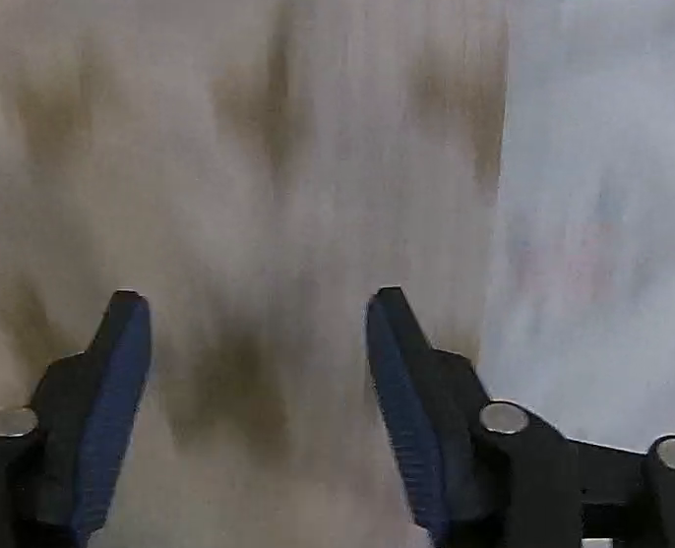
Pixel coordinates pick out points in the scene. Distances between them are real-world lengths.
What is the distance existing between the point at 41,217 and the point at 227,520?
117mm

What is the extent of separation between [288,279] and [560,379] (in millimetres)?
90

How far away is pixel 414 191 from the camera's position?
0.176 metres

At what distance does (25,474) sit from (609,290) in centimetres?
16.5

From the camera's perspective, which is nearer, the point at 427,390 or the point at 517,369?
the point at 427,390

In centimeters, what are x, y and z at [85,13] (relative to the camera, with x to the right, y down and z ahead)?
(-8.1, -8.2, 16.9)

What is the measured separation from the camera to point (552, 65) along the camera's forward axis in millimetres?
171

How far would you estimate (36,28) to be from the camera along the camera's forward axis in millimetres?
168

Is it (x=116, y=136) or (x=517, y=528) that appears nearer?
(x=517, y=528)

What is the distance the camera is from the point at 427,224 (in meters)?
0.177

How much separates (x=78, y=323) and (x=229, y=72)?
0.092 meters

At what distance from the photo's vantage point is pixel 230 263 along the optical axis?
0.585 ft

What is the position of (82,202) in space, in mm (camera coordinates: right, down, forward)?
(-78, -20, 174)

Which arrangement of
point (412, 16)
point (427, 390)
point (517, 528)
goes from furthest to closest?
1. point (412, 16)
2. point (427, 390)
3. point (517, 528)

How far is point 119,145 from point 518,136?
4.76 inches

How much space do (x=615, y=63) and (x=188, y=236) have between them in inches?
5.65

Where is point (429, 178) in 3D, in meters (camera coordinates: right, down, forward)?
(0.027, -0.027, 0.176)

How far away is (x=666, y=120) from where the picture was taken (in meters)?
0.170

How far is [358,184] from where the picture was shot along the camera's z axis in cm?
17.7

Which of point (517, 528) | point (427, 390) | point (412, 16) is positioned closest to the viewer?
point (517, 528)

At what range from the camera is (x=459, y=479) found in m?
0.077

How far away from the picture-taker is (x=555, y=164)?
173 millimetres

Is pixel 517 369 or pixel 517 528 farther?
pixel 517 369
